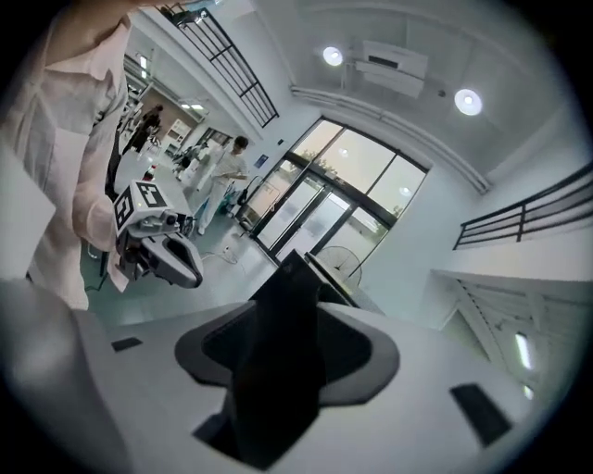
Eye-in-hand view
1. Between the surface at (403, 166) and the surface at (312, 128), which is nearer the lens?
The surface at (403, 166).
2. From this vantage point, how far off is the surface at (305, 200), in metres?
3.51 meters.
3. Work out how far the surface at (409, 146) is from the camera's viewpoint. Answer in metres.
2.50 meters.
